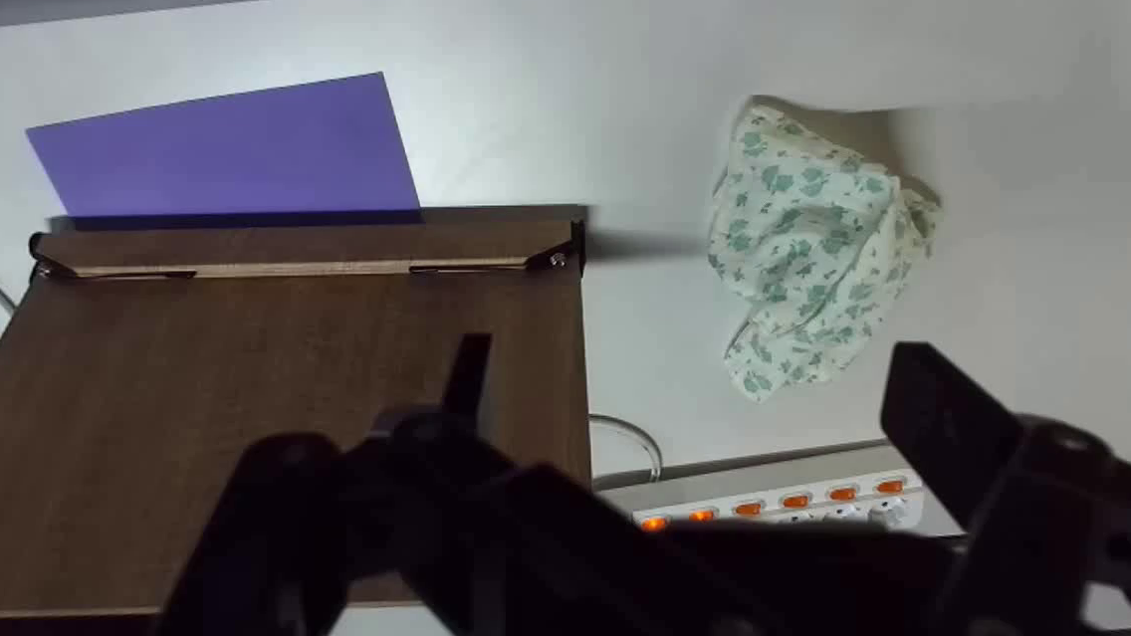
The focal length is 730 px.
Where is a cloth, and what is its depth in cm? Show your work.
Position in the image: (820, 234)
Edge pixels: (711, 226), (883, 317)
Apparent span = sqrt((883 - 711)^2 + (317 - 226)^2) = 195 px
Real span: about 14.4 cm
Distance from the camera = focal length * real span / apparent span = 730 * 14.4 / 195 = 53.9 cm
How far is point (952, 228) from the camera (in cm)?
58.4
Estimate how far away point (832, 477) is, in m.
0.66
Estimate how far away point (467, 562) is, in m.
0.10
